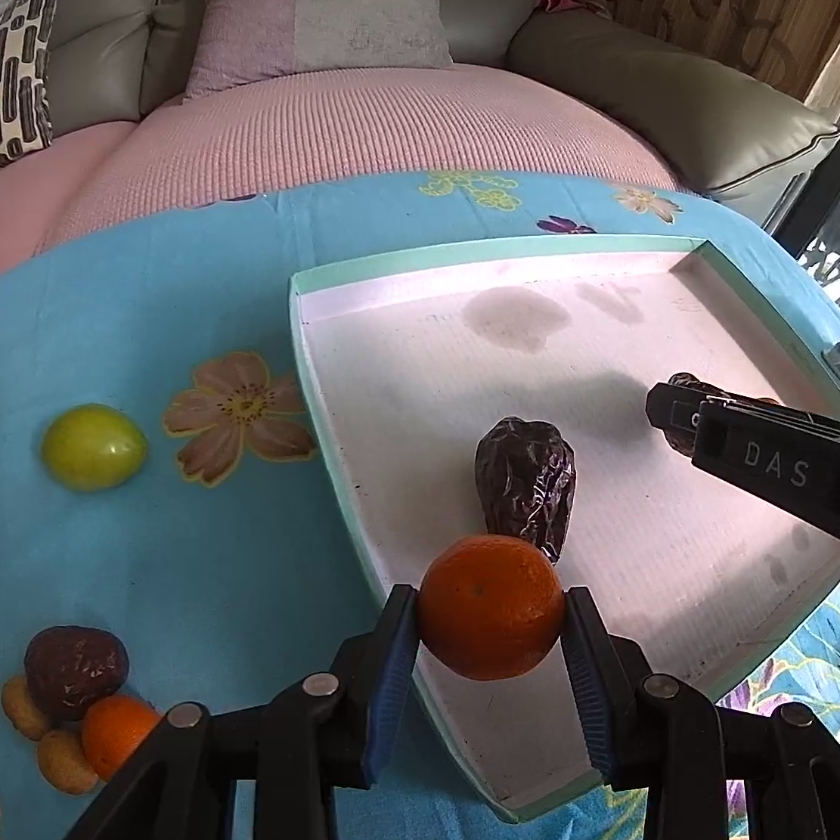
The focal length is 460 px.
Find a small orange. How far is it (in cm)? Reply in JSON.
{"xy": [491, 602], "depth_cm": 10.5}
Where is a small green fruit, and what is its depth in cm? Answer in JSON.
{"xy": [92, 449], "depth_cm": 13.7}
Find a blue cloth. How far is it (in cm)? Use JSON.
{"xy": [231, 589], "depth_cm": 14.8}
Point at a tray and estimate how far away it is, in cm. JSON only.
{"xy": [416, 346], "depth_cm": 21.6}
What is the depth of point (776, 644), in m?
0.15
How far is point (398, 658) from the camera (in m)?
0.09
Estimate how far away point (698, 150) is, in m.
0.44
